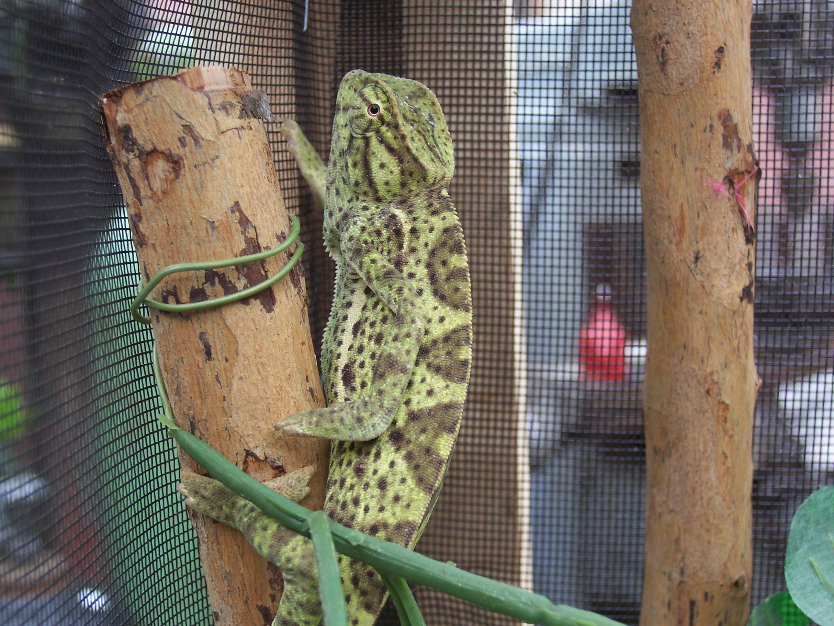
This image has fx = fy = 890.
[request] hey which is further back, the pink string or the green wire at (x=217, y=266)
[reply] The pink string
